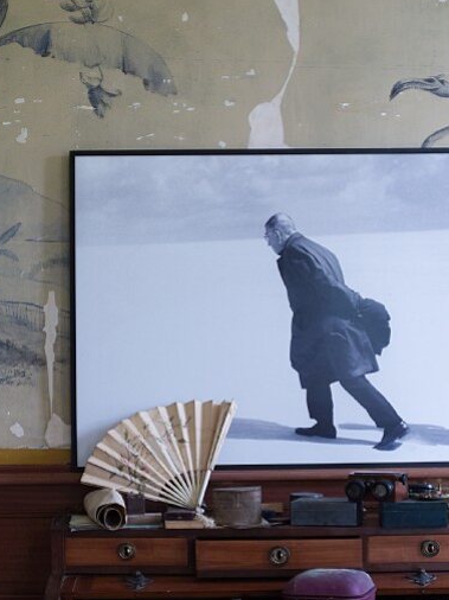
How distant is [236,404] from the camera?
3666mm

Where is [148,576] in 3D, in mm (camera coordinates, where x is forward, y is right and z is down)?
(3313, -213, 775)

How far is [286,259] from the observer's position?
146 inches

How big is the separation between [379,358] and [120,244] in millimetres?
879

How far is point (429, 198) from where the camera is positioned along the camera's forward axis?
374 centimetres

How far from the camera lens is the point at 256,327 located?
3.70 metres

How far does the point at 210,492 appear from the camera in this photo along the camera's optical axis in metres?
3.51

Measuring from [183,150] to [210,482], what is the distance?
1.03m

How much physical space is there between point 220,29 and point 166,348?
102 cm

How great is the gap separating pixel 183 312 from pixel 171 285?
92mm

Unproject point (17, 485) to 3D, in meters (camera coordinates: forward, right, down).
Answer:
(3.66, -0.64, 0.57)

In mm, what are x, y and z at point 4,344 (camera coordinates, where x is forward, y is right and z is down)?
(3714, -684, 139)

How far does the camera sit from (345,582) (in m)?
3.09

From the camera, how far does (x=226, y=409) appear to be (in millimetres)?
3592

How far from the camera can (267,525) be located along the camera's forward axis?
10.9 feet

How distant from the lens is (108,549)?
3303 mm

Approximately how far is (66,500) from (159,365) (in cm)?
50

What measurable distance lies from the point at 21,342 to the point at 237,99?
1014 mm
